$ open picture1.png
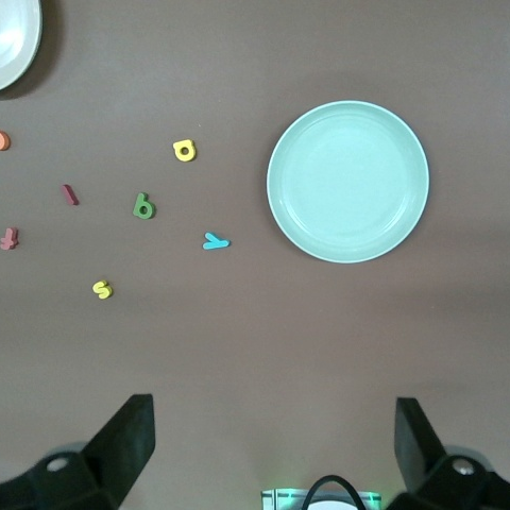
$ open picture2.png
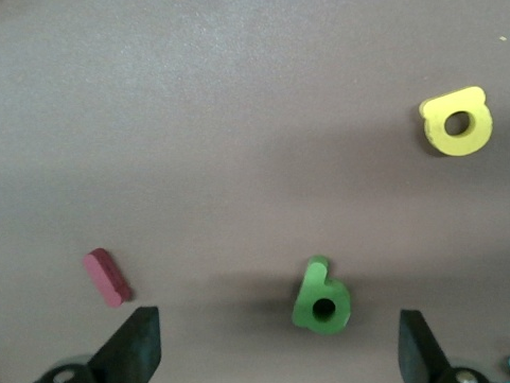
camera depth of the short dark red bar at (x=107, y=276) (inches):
7.5
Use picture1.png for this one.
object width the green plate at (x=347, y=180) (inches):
7.9
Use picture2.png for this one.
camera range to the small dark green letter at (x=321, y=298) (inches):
7.4
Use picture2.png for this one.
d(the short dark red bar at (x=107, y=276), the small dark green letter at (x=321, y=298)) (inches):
3.9
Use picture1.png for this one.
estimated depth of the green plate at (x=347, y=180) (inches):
20.7
